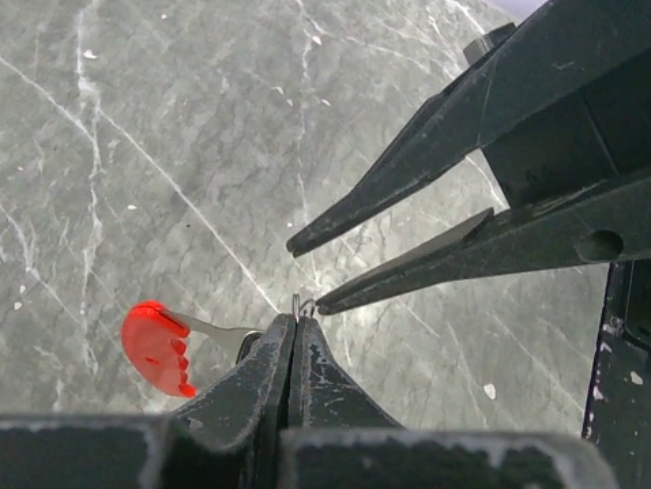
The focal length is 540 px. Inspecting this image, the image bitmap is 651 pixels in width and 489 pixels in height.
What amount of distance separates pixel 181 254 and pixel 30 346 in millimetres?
104

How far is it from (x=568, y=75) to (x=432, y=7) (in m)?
0.502

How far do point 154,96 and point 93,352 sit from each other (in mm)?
204

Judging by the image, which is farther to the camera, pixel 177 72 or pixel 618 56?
pixel 177 72

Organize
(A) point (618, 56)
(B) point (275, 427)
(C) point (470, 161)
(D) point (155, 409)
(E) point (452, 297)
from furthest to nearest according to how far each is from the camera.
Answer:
(C) point (470, 161)
(E) point (452, 297)
(D) point (155, 409)
(A) point (618, 56)
(B) point (275, 427)

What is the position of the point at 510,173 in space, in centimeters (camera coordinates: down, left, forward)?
(-1.8, -4.7, 13.7)

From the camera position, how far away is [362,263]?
0.385m

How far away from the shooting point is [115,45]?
0.421 metres

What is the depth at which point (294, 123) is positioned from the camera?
17.08 inches

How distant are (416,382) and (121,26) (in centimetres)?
35.9

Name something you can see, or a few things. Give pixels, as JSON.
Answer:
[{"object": "red-headed key", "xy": [155, 348]}, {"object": "thin silver ring", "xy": [305, 307]}]

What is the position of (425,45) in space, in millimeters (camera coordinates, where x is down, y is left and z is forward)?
(-195, -98, 532)

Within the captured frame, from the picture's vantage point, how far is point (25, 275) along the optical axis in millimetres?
315

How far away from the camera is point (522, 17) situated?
0.655 meters

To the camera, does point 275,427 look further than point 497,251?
No

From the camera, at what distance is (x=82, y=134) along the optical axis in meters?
0.374

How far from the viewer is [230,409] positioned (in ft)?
0.270

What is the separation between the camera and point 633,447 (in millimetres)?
371
